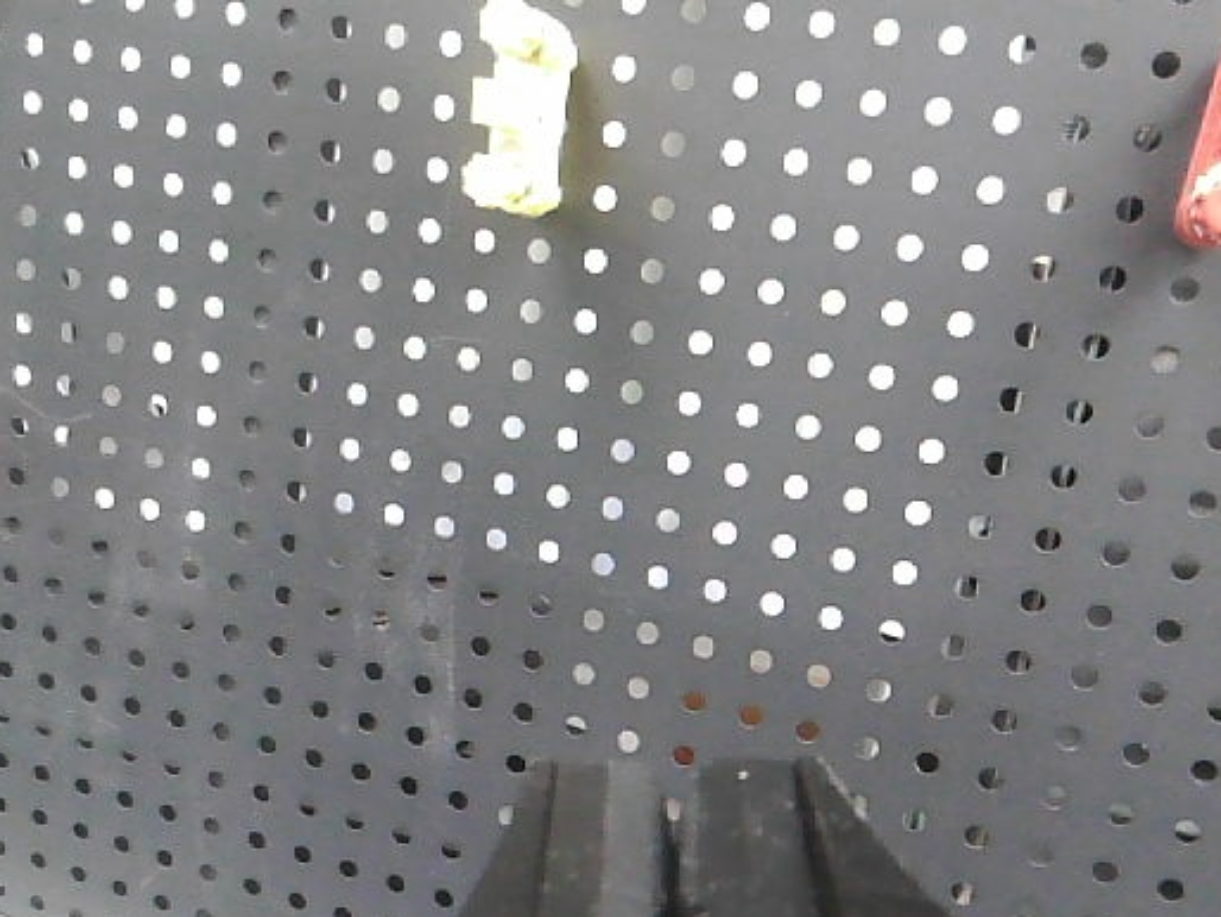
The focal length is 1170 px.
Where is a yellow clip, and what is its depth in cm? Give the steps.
Position in the image: (519, 108)
Edge pixels: (471, 103), (566, 113)
Apparent size = √((566 - 471)² + (113 - 103)²) = 96 px
Real size ≈ 2.5 cm
Distance = focal length · real size / apparent size = 1170 · 2.5 / 96 = 30.5 cm
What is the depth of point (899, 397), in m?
0.301
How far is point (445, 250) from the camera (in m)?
0.328
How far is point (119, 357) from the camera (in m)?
0.361
